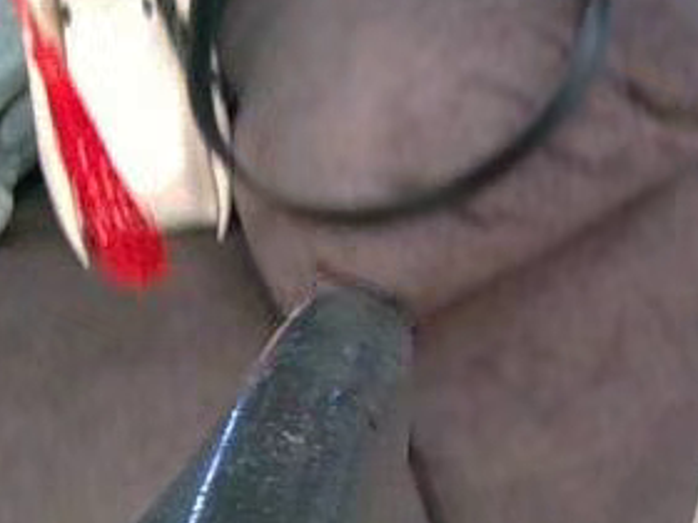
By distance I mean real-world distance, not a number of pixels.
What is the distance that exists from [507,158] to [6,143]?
0.392m

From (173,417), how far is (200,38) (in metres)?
0.216

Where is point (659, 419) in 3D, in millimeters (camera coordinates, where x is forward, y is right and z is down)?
(636, 204, 105)

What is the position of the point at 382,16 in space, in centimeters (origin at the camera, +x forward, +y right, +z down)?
(55.1, 2.0, -13.2)

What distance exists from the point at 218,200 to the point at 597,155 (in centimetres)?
26.9

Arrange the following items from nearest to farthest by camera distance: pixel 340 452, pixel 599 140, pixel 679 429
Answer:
pixel 340 452 → pixel 599 140 → pixel 679 429

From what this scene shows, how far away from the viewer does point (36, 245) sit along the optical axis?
683mm

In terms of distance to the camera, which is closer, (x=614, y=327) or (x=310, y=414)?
(x=310, y=414)

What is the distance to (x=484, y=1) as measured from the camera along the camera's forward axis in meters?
0.519

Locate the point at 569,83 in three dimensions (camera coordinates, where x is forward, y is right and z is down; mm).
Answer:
(471, 105, -85)

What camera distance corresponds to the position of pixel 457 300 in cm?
52.3

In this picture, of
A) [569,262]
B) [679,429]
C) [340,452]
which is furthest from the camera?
[679,429]

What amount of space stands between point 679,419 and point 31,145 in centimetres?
47.7

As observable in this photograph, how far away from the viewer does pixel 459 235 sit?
0.487 meters

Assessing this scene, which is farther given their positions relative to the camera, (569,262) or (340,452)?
(569,262)

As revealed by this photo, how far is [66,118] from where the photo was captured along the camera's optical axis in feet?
1.524

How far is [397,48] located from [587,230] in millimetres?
141

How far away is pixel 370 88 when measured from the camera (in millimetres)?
517

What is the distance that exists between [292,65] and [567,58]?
0.164 metres

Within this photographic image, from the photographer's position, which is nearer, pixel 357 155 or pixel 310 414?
pixel 310 414

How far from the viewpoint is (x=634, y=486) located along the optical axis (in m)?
0.662

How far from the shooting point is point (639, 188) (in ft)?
1.671

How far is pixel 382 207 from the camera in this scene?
48.6 cm
